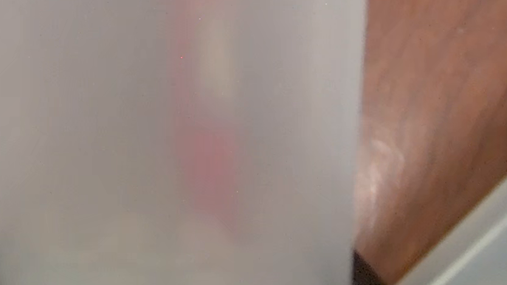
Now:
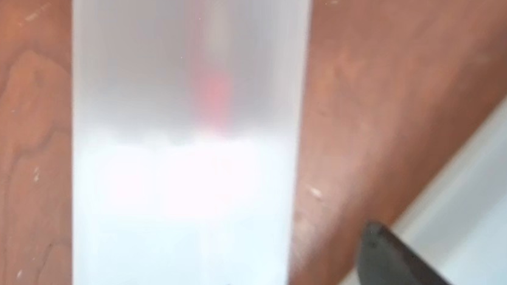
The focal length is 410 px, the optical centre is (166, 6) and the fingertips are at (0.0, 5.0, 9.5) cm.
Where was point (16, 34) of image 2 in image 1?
out of view
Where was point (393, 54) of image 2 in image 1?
[427, 49]
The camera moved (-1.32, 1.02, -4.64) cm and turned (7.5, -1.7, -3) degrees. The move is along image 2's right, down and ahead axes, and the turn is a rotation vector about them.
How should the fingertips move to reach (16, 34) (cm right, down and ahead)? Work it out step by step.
Match in image 1: out of view, so can't triangulate
Estimated depth: about 15.6 cm
Right of the camera = (x - centre x) * depth / focal length = (16 - 166) * 15.6 / 410 = -5.7 cm
Down from the camera = (y - centre y) * depth / focal length = (34 - 6) * 15.6 / 410 = 1.1 cm
From the fingertips = (right, down, depth) - fingertips = (-5.7, 1.1, 15.6) - (0.0, 5.0, 9.5) = (-5.7, -3.9, 6.1) cm
Would the fingertips close on that exact spot? no
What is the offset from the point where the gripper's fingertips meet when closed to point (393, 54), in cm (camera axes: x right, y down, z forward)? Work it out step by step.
Match in image 1: (427, 49)
Lens distortion: small
With the camera's turn undone = (427, 49) rotated by (-7.5, 1.7, 3) degrees = (447, 120)
Disparity in y = 120 - 54 = 66 px
Pixels from centre = 120 - 6 = 114 px
Depth = (focal length * move down - pixels from centre * move ahead) / disparity = (410 * 1.02 - 114 * (-4.64)) / 66 = (418.2 - (-528.96)) / 66 = 947.16 / 66 = 14.4 cm
Right of the camera = (x - centre x) * depth / focal length = (393 - 166) * 14.4 / 410 = 8.0 cm
Down from the camera = (y - centre y) * depth / focal length = (54 - 6) * 14.4 / 410 = 1.7 cm
From the fingertips = (right, down, depth) - fingertips = (8.0, 1.7, 14.4) - (0.0, 5.0, 9.5) = (8.0, -3.3, 4.9) cm
Would the fingertips close on that exact spot? no
